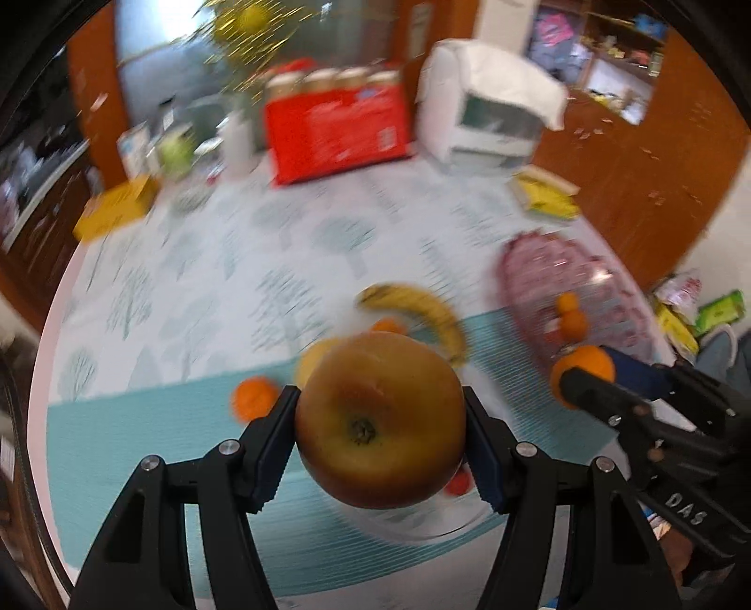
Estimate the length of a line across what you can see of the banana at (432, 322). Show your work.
True size ≈ 11.7 cm
Endpoints: (374, 285), (466, 344)
Size in the image = sqrt((466 - 374)^2 + (344 - 285)^2) = 109 px
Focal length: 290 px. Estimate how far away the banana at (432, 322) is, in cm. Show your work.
Depth = focal length * true size / size in the image = 290 * 11.7 / 109 = 31.1 cm
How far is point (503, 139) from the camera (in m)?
0.467
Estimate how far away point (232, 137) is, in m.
0.403
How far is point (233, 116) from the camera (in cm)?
38.3
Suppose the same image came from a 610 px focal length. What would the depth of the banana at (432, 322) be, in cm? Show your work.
Depth = focal length * true size / size in the image = 610 * 11.7 / 109 = 65.5 cm
